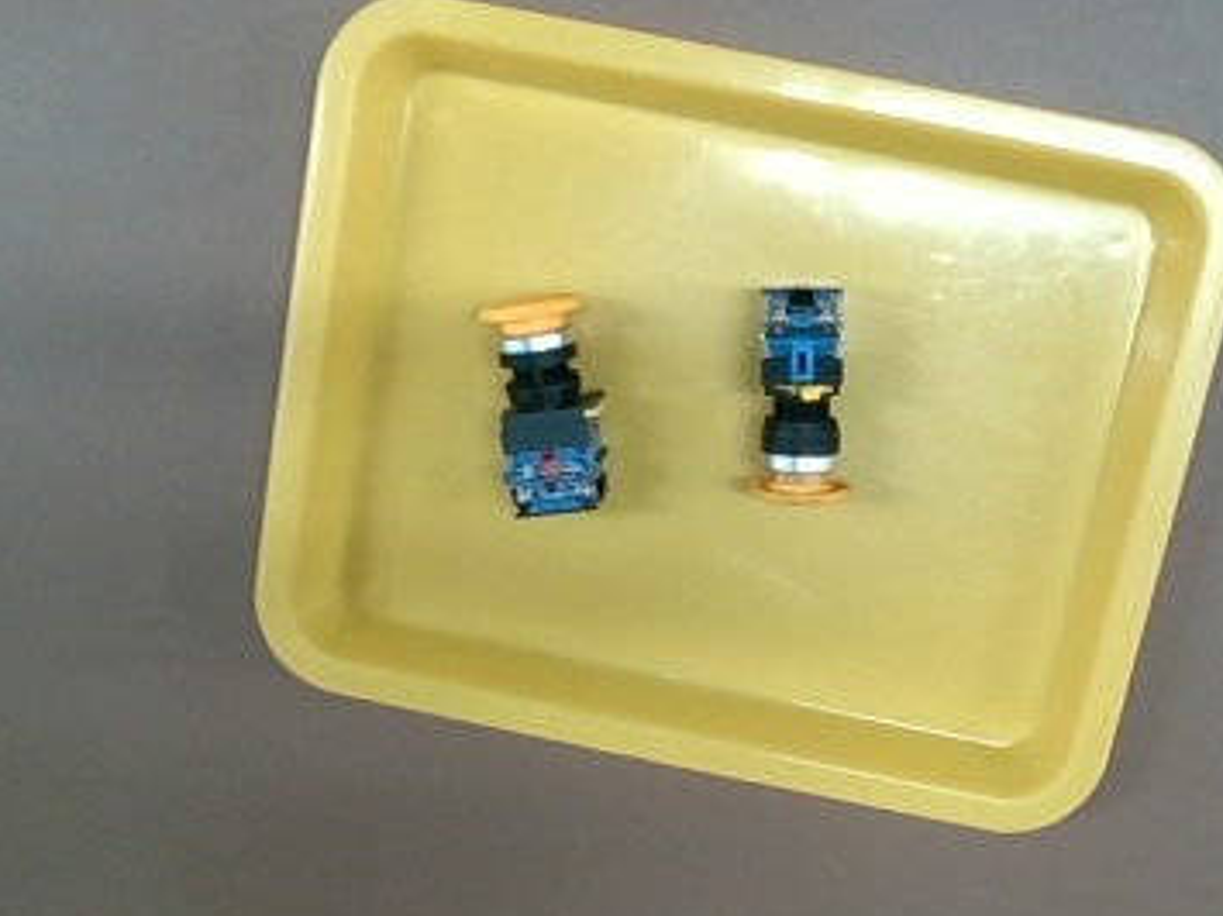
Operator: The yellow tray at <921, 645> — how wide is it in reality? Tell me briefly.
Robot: Roughly 330mm.
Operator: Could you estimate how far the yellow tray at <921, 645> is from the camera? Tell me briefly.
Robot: 527mm from the camera.
